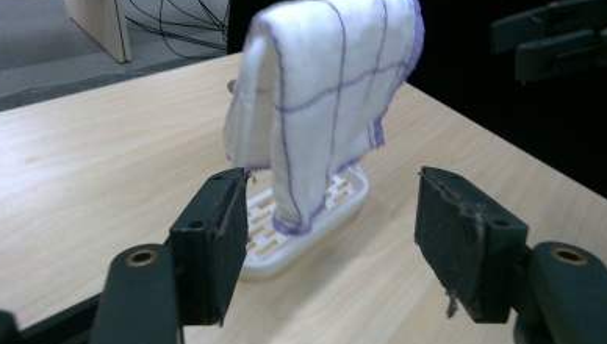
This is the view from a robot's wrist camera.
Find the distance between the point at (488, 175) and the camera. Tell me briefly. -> In this image, the depth of the point at (488, 175) is roughly 428 mm.
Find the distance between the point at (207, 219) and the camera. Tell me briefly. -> In this image, the depth of the point at (207, 219) is roughly 72 mm.
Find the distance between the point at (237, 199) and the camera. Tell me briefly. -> In this image, the depth of the point at (237, 199) is roughly 87 mm.
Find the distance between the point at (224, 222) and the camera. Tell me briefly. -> In this image, the depth of the point at (224, 222) is roughly 76 mm.
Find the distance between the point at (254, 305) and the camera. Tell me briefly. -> In this image, the depth of the point at (254, 305) is roughly 255 mm.
